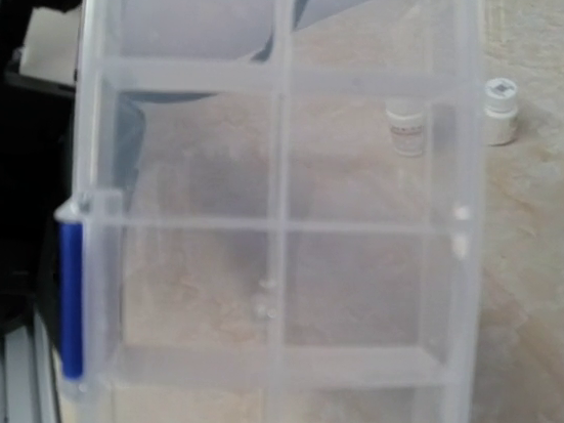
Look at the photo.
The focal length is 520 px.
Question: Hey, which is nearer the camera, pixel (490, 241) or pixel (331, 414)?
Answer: pixel (331, 414)

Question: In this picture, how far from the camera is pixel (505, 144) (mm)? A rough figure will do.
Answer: around 403 mm

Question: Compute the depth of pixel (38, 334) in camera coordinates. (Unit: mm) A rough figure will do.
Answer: around 394 mm

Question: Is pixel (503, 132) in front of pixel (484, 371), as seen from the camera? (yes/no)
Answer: no

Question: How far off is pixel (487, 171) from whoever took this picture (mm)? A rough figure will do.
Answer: around 389 mm

